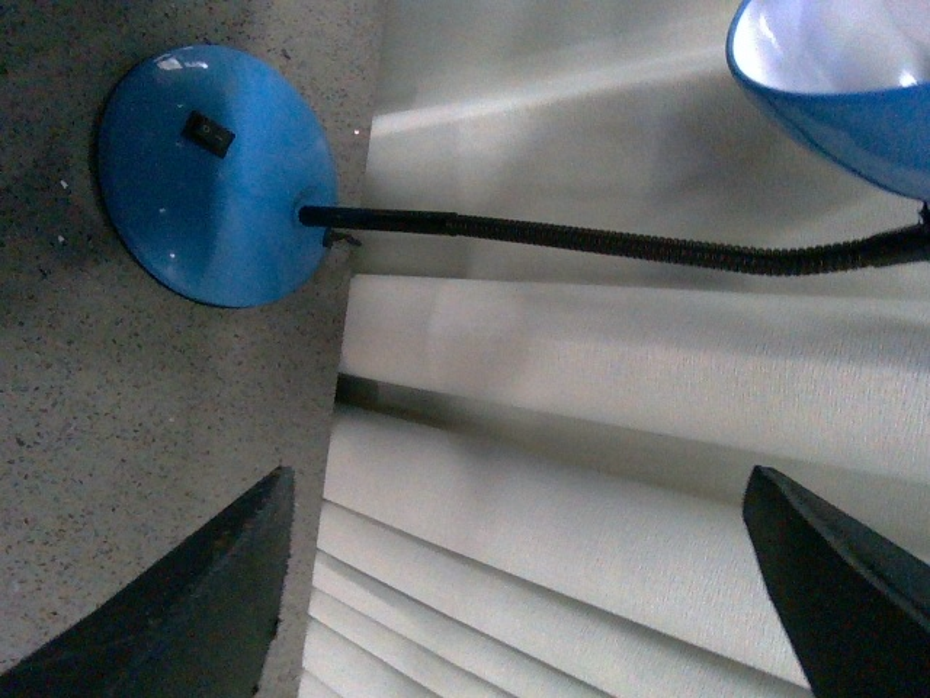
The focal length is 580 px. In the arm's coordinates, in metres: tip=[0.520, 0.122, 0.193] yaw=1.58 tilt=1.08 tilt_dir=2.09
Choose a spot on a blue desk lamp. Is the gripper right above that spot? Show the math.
Blue desk lamp: at (220, 175)
Spot straight below the gripper: left of the picture
Offset right in the picture: about 0.104 m
Offset up in the picture: about 0.098 m
Picture right, in the arm's axes = (cos(yaw), sin(yaw)) = (cos(1.58), sin(1.58)) = (-0.009, 1.000)
Picture up, in the arm's axes = (-sin(yaw), cos(yaw)) = (-1.000, -0.009)
Move = offset right * picture right + offset up * picture up = 0.104 * (-0.009, 1.000) + 0.098 * (-1.000, -0.009) = (-0.099, 0.103) m
Goal = tip + move = (0.520, 0.122) + (-0.099, 0.103) = (0.421, 0.225) m
Distance to move = sqrt((-0.099)^2 + 0.103^2) = 0.143 m
Lined up (within 0.02 m)? 0.143 >= 0.02, so no
